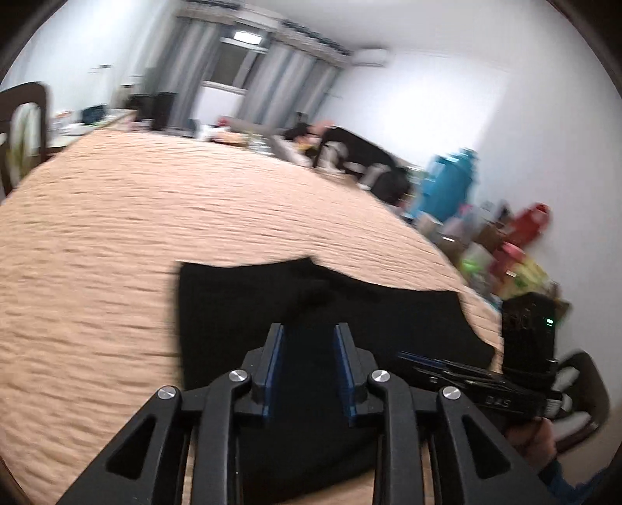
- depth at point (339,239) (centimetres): 41
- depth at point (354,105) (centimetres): 303
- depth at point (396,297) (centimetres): 31
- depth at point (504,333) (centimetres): 18
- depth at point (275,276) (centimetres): 24
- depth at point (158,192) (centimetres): 28
